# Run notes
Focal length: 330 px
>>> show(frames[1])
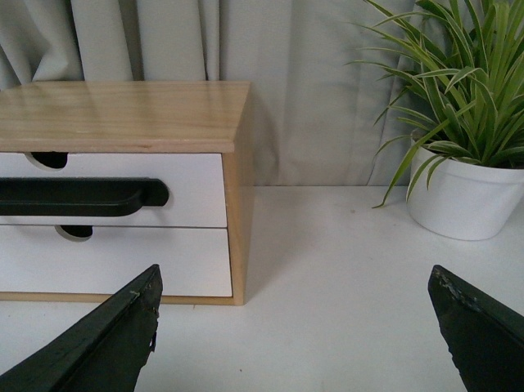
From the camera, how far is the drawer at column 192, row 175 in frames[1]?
About 0.296 m.
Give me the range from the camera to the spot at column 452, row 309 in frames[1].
About 0.087 m.
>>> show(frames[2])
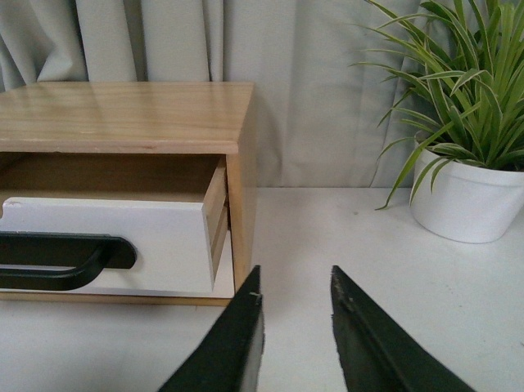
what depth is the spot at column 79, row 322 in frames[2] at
About 0.371 m.
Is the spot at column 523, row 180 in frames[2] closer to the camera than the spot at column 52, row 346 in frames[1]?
No.
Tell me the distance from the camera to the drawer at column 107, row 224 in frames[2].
About 0.222 m.
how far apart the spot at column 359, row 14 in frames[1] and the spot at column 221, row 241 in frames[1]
About 0.414 m.
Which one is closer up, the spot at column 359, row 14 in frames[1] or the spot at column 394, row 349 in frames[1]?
The spot at column 394, row 349 in frames[1].
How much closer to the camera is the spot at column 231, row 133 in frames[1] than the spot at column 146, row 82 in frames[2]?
0.221 m.
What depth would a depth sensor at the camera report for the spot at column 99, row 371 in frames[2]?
About 0.324 m.
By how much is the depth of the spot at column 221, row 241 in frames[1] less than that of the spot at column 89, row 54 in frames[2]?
0.164 m.
